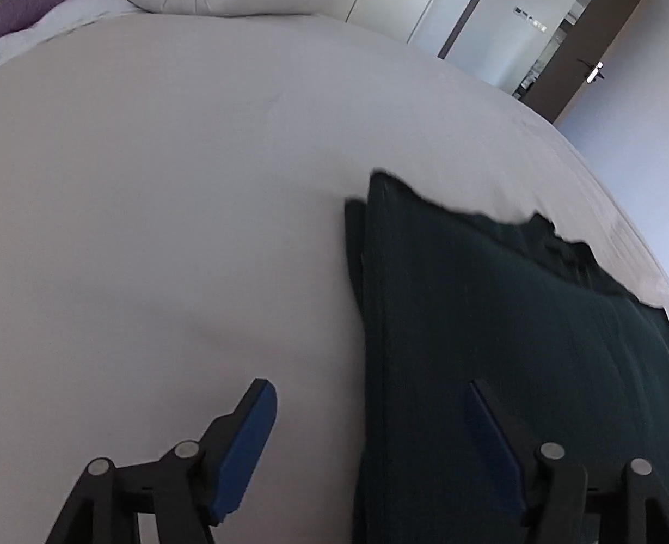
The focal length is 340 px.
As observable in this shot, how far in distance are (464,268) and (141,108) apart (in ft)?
0.981

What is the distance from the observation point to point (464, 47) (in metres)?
2.210

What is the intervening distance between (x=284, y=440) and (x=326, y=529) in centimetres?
4.0

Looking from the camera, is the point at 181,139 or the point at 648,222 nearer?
the point at 181,139

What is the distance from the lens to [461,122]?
18.51 inches

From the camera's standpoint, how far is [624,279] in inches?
13.39

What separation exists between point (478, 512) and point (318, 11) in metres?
1.273

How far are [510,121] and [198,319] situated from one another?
2.535 feet

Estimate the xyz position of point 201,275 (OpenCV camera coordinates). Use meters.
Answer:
(-0.066, 0.001, 0.156)

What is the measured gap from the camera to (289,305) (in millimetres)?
162

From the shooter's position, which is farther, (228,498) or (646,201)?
(646,201)

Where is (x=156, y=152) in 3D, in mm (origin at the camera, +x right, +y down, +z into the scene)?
(-129, -86, 204)

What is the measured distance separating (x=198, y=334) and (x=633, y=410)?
0.303 metres

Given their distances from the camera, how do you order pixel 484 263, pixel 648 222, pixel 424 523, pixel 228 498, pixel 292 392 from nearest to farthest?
1. pixel 228 498
2. pixel 424 523
3. pixel 292 392
4. pixel 484 263
5. pixel 648 222

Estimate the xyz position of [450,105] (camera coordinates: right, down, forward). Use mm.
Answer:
(201, -305, 523)

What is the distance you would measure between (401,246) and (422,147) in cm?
19.8

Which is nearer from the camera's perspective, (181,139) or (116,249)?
(116,249)

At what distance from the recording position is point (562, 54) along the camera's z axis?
4.705 ft

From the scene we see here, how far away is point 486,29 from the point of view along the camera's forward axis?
2.074m

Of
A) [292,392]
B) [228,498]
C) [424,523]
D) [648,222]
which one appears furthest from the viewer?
[648,222]

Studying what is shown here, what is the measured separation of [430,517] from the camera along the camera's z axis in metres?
0.102

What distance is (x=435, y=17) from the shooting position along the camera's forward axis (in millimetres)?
1755

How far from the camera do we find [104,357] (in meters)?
0.114
